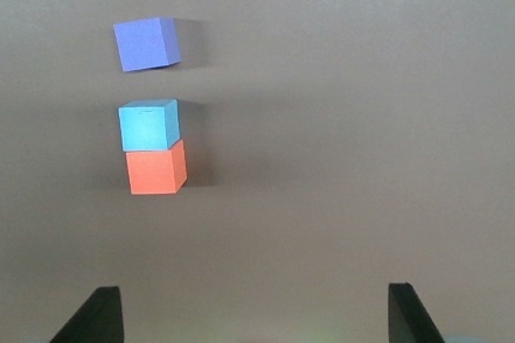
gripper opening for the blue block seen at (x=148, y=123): 7.5 centimeters
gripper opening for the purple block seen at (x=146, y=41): 7.4 centimeters
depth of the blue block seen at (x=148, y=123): 58.9 centimeters
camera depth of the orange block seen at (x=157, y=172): 60.3 centimeters
